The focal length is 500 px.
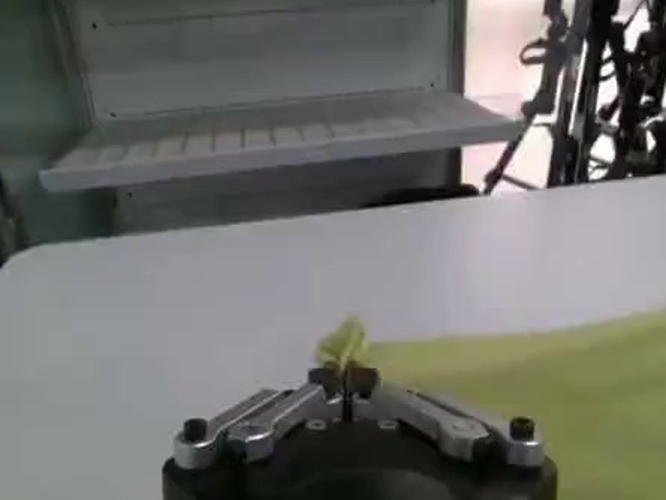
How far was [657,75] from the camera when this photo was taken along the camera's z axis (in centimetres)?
112.8

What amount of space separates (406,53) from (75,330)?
1111 mm

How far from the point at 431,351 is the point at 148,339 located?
174mm

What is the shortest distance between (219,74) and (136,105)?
0.209m

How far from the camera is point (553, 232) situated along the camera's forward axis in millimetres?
413

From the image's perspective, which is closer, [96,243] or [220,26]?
[96,243]

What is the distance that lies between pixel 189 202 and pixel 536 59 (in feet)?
3.065

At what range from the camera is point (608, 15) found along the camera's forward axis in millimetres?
1065

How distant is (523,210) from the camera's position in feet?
1.496

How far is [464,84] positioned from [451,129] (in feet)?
1.263

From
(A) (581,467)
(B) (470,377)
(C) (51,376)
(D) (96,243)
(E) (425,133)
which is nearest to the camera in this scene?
(A) (581,467)

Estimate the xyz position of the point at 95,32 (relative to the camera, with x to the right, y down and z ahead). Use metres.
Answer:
(-0.531, -0.485, 1.075)

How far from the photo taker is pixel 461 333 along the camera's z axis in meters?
0.301

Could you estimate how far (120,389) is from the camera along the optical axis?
0.879ft

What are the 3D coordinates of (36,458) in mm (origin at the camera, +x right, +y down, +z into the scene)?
(-142, 100, 227)

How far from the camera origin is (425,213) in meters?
0.460

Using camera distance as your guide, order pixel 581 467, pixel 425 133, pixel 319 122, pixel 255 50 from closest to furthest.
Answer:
1. pixel 581 467
2. pixel 425 133
3. pixel 319 122
4. pixel 255 50

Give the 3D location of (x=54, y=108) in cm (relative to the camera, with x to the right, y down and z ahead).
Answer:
(-57.3, -29.1, 98.9)

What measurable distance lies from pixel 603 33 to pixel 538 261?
3.117 ft

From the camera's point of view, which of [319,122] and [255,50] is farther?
[255,50]

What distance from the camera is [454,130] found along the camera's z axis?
0.951 m

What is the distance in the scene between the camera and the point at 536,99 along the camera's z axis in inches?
49.72

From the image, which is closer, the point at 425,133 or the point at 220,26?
the point at 425,133
